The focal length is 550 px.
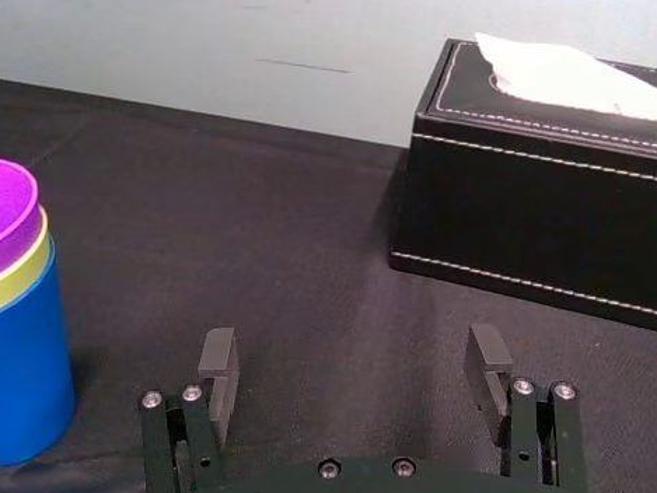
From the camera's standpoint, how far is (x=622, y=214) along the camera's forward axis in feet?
0.840

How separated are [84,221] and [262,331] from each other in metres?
0.144

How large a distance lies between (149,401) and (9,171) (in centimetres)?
9.3

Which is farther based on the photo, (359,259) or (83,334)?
(359,259)

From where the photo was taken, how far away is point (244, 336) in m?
0.270

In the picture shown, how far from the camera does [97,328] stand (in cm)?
26.8

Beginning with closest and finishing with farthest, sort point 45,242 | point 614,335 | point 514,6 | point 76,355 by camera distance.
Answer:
point 45,242 → point 76,355 → point 614,335 → point 514,6

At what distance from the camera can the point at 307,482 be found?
121 millimetres

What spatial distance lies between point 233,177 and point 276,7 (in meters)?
0.359

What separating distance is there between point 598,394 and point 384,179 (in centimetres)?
19.7

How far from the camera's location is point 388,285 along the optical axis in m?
0.306

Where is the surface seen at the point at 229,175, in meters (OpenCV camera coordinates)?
(-0.070, -0.050, 0.385)

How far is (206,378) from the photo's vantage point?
167 millimetres

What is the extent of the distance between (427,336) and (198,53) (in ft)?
1.891

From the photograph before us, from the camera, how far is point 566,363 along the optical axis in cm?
26.9

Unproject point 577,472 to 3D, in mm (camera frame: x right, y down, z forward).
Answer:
(63, 57, 142)

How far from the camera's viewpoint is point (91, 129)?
1.398 feet

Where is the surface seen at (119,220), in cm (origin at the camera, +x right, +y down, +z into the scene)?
(-12.9, -1.6, 33.7)

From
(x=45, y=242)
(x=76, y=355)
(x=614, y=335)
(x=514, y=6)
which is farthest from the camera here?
(x=514, y=6)

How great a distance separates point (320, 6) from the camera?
636 mm

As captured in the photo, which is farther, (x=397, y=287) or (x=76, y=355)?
(x=397, y=287)

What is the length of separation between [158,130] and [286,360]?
250 millimetres

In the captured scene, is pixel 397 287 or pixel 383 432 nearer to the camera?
pixel 383 432
